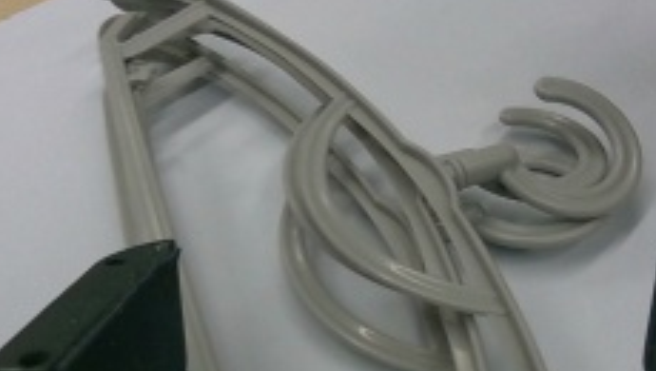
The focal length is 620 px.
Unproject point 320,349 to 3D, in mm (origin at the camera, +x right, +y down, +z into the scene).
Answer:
(-2, 60, 224)

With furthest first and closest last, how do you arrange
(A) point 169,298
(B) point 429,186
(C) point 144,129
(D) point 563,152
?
1. (C) point 144,129
2. (D) point 563,152
3. (B) point 429,186
4. (A) point 169,298

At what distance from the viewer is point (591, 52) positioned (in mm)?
330

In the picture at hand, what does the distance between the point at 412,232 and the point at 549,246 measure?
0.05m

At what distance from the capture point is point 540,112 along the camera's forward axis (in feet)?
0.93

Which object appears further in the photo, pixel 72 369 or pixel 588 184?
pixel 588 184

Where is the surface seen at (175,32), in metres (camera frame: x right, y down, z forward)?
(-0.080, -0.080, 0.339)

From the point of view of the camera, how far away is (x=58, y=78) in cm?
38.3

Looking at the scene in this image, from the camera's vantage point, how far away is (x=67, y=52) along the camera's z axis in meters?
0.40

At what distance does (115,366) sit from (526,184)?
0.20 metres

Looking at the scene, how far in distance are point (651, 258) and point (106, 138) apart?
0.27 meters

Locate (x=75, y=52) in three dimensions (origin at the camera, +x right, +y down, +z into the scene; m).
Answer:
(-0.156, -0.082, 0.401)

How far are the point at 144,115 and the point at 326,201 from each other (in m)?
0.14

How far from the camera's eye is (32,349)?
0.07 m

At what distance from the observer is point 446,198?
238 mm

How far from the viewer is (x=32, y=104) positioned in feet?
1.20

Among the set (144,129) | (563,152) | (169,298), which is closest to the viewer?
(169,298)

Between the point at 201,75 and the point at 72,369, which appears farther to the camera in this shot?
the point at 201,75

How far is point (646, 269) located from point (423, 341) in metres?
0.09

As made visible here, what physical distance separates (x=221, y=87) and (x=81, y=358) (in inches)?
11.61

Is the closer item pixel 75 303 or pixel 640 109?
pixel 75 303

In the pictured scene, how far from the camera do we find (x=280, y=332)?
23.1 centimetres

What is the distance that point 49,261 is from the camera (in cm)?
27.4
